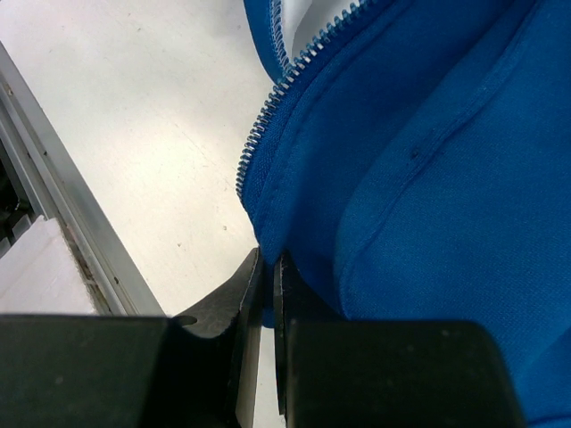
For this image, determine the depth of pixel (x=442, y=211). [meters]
0.131 m
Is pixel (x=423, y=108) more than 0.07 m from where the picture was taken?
yes
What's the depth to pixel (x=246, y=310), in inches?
3.7 in
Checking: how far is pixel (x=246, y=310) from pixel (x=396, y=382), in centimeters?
6.6 cm
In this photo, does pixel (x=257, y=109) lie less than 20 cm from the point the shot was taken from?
no
